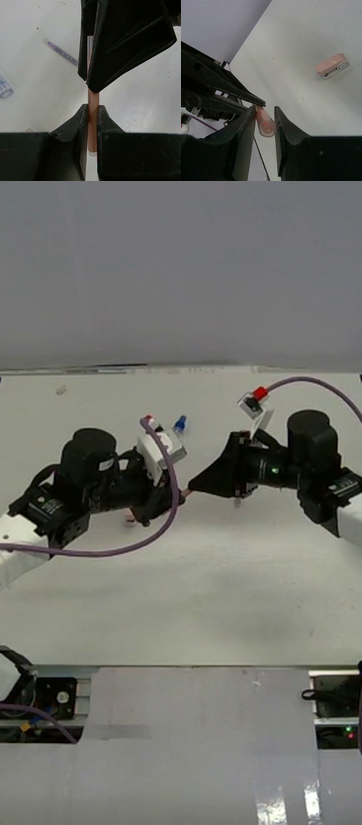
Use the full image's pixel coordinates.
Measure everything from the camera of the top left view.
Q1. Operator question: is the thin purple pen at <61, 52> to the gripper's left in this view?
A1. yes

Q2. Is the thin pink pen at <93, 109> less than 2cm from the gripper's fingertips?
A2. yes

